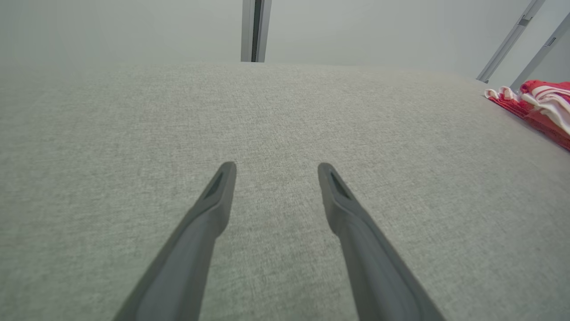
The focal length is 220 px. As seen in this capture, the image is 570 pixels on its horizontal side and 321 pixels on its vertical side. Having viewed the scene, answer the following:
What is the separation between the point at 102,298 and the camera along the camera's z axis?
0.086 m

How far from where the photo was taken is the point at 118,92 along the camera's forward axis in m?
0.199

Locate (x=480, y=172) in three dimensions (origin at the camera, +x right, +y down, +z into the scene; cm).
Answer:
(16.5, 1.5, 18.0)

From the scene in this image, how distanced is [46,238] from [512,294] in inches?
9.60

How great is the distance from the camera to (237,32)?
1.796 feet

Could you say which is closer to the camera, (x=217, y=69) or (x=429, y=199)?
(x=429, y=199)

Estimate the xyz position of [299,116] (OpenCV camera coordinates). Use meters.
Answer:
(0.014, -0.035, 0.201)

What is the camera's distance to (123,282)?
91 millimetres

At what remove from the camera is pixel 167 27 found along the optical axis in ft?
1.614

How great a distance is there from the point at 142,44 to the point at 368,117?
0.547 m

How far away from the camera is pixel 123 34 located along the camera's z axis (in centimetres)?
47.3

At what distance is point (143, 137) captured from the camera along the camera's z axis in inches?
6.13

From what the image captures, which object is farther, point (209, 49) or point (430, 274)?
point (209, 49)

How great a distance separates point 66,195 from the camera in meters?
0.115

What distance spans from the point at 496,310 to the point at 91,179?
0.233 m

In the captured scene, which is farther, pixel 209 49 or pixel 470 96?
pixel 209 49

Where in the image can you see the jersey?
(545, 105)

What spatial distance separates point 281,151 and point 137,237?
0.326 feet
